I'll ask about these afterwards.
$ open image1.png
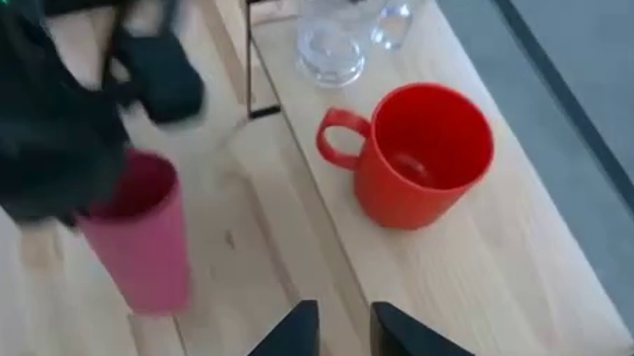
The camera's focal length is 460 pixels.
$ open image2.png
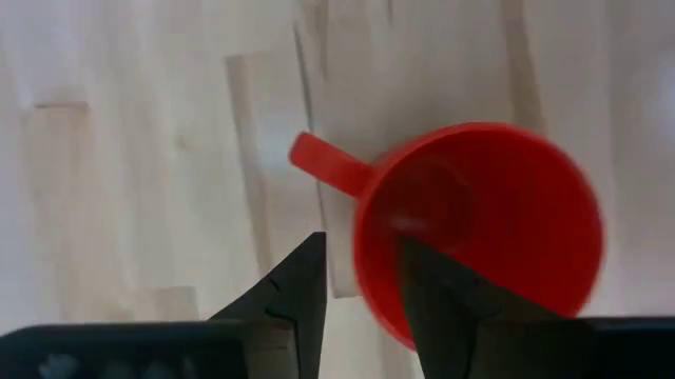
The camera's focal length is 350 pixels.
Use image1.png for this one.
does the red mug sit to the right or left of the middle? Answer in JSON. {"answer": "right"}
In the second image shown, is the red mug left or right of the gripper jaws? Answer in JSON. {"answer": "right"}
